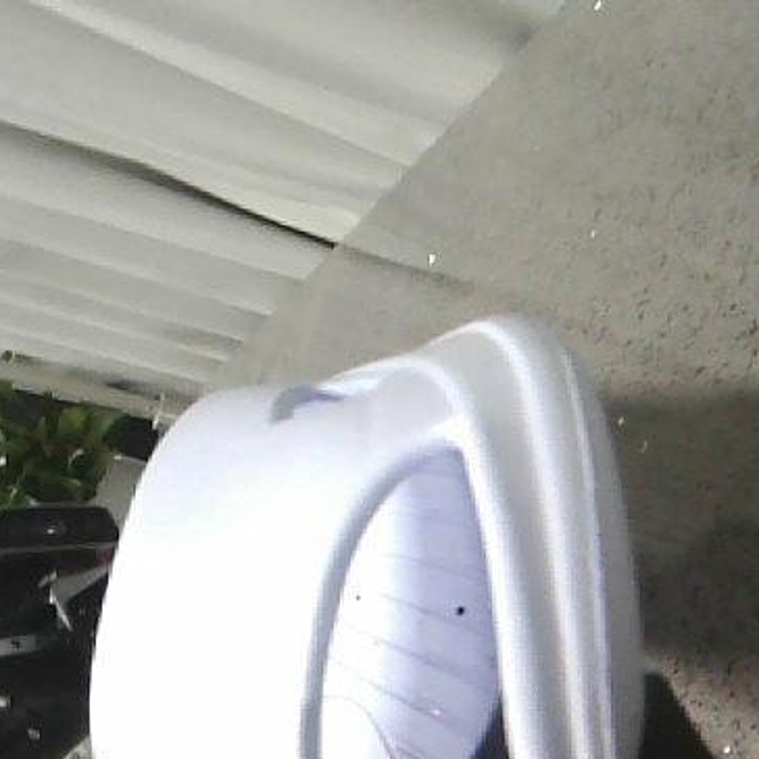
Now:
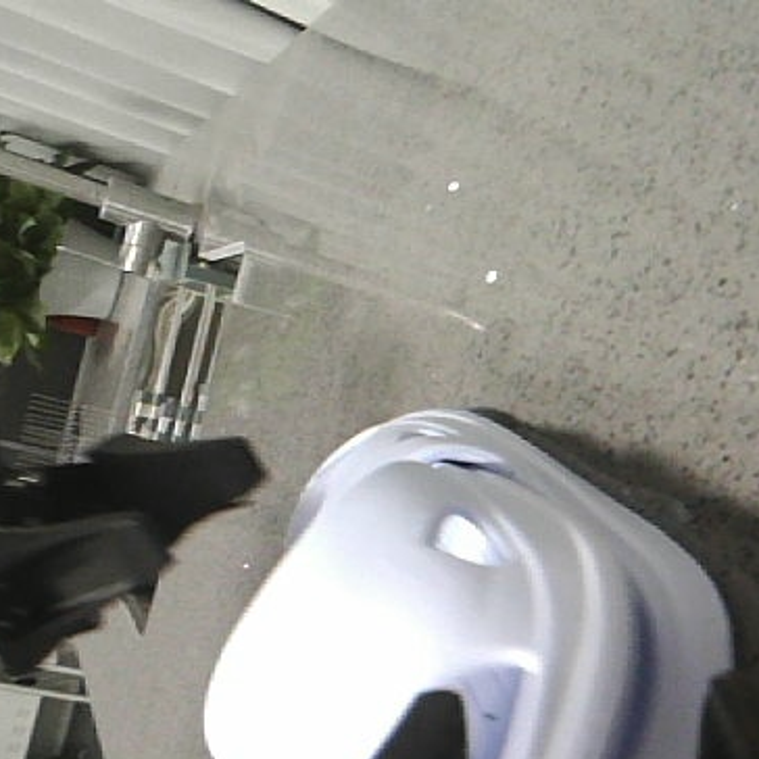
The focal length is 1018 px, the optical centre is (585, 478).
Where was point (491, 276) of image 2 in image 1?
hidden
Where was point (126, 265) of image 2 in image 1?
hidden
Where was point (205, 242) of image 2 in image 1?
hidden
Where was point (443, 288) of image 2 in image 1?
hidden
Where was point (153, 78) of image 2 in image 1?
[198, 307]
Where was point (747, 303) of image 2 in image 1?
[754, 314]
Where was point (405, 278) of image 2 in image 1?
hidden
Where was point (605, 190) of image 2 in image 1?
[627, 275]
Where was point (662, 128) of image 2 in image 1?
[668, 216]
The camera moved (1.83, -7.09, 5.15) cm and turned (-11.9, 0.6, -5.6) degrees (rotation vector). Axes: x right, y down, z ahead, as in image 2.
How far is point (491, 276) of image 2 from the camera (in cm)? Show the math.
Match in image 1: hidden, so can't triangulate
Depth by eye: about 41.1 cm
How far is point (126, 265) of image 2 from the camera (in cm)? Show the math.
Match in image 1: hidden, so can't triangulate
Depth by eye: about 107.8 cm
